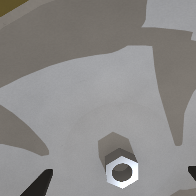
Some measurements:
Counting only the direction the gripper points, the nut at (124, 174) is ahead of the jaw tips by 5 millimeters.
